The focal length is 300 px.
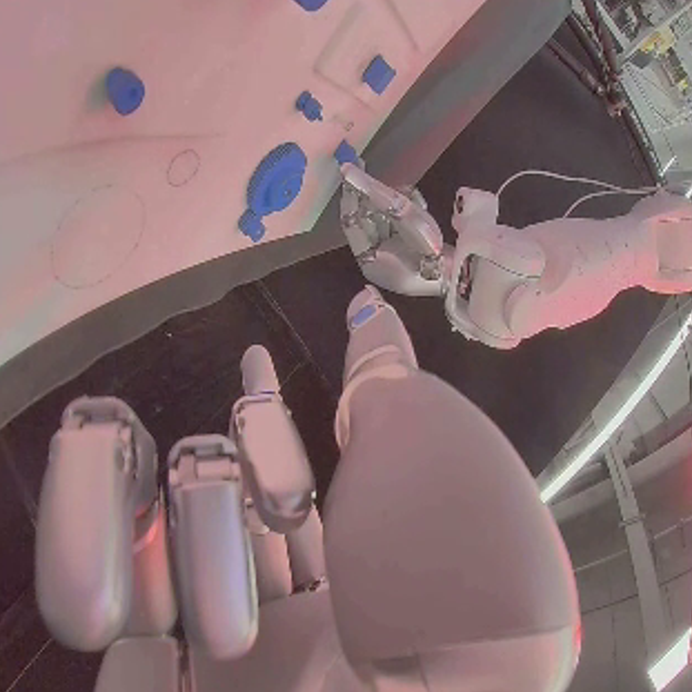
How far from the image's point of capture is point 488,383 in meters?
1.032

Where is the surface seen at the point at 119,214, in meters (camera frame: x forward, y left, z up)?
(0.148, 0.135, 0.070)

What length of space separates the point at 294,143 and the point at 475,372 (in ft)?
3.146

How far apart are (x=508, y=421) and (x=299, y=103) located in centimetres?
112.6

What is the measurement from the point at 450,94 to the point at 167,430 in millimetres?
862

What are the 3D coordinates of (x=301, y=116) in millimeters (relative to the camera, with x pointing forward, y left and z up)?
(231, 36, 156)

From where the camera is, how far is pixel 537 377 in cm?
101.3

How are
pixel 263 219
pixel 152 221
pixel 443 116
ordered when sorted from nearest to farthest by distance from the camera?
pixel 152 221 → pixel 263 219 → pixel 443 116

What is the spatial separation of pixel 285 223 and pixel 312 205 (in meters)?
0.047

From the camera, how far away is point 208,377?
2.670 ft

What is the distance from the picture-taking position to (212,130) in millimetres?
160

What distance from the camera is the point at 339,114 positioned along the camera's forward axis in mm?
267

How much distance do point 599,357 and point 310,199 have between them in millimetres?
1271

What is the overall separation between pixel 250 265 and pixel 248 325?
0.587m

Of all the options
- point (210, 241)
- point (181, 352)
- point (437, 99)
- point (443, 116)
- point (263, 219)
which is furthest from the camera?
point (181, 352)

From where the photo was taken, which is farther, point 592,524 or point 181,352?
point 592,524

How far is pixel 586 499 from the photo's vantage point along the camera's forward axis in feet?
6.275

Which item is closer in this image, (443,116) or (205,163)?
(205,163)

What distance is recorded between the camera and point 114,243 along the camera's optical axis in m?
0.158

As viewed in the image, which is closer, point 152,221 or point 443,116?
point 152,221

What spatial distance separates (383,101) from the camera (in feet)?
0.970

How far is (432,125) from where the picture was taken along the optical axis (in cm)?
47.8

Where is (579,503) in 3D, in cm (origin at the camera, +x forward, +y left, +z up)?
(192.7, -200.1, -98.3)
